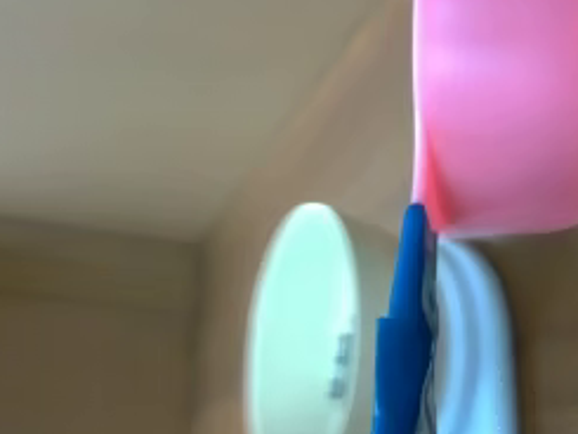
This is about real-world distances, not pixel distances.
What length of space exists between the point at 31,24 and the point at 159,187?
1.124ft

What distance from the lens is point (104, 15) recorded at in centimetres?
71.3

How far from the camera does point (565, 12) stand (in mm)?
114

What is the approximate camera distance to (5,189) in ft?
3.515

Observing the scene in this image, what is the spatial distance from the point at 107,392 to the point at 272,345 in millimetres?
699

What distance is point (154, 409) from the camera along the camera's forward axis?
1.149m

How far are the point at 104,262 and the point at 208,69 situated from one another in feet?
1.669

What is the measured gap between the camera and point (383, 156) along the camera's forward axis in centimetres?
60.7

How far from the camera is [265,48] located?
0.743m

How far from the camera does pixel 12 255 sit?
116.4 centimetres

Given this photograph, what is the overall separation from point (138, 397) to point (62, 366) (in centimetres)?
11.3

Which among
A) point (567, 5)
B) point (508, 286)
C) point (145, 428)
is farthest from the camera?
point (145, 428)

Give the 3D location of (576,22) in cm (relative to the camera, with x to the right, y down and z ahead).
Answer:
(4.4, -3.0, 11.4)

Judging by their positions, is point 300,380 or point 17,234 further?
point 17,234

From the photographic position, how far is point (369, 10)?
67.7 cm

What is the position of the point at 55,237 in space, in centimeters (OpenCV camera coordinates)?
(-33.5, 3.3, 119.0)

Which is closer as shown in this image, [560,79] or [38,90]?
[560,79]

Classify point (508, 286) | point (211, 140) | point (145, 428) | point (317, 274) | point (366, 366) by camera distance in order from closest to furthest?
point (366, 366) < point (508, 286) < point (317, 274) < point (211, 140) < point (145, 428)

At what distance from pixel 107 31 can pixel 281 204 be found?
0.241 m

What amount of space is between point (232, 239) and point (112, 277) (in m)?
0.258

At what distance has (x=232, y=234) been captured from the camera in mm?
1034

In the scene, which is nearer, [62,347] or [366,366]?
[366,366]

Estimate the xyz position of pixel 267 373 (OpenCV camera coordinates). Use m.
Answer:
(-0.013, 0.103, 0.504)
